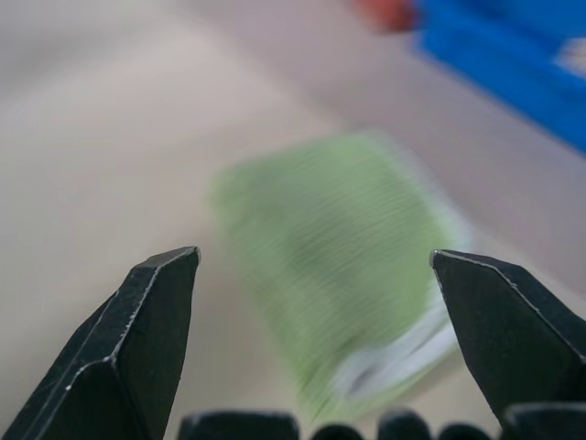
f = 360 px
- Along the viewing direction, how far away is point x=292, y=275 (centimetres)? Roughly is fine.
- 22 centimetres
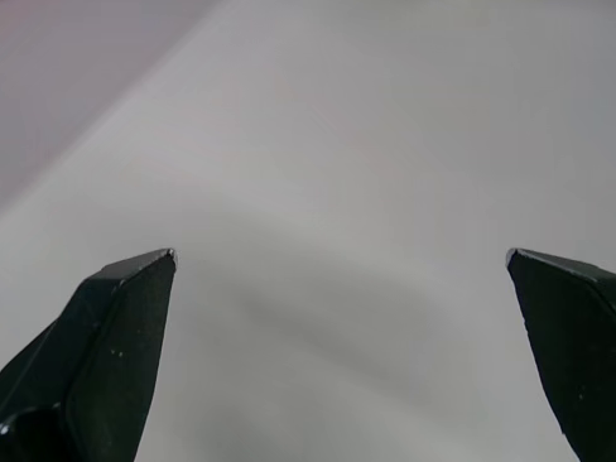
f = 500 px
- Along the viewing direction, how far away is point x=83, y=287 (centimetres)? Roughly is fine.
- 7 centimetres
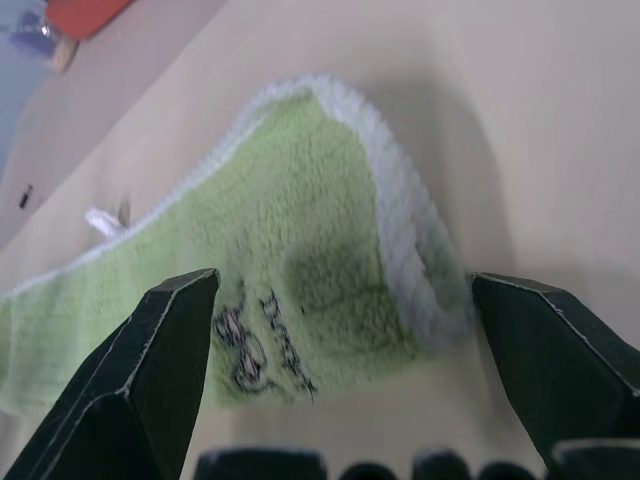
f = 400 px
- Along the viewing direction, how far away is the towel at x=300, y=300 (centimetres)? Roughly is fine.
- 10 centimetres
